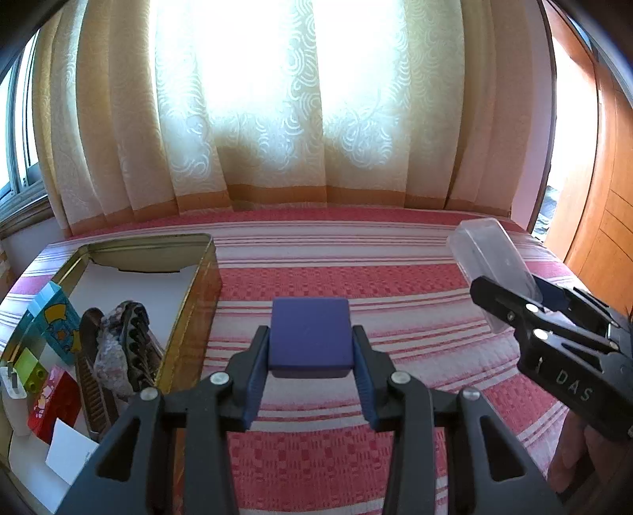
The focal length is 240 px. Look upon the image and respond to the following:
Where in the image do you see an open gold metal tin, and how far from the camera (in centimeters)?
[197,300], 16.0 centimeters

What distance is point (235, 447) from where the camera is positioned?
0.369ft

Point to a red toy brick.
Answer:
[53,399]

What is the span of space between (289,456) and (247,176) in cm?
37.3

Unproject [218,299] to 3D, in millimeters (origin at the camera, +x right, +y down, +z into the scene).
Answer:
(-86, 27, 217)

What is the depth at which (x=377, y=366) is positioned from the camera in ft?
0.27

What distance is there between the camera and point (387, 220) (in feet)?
1.22

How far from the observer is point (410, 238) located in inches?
12.96

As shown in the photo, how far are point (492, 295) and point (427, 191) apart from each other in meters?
0.37

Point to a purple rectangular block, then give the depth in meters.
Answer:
(310, 332), 0.107 meters

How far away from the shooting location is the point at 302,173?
35.5cm

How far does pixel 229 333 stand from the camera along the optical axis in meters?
0.18

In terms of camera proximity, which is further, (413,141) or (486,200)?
(486,200)

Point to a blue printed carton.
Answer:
(59,321)

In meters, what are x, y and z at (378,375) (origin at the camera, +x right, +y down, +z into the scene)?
(0.024, 0.037, 0.078)

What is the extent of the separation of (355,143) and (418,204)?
0.18 metres

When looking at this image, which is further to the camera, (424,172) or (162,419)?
(424,172)

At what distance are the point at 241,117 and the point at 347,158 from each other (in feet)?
0.59

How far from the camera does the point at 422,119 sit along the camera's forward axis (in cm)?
33.0

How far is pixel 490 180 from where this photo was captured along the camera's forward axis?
1.309 feet
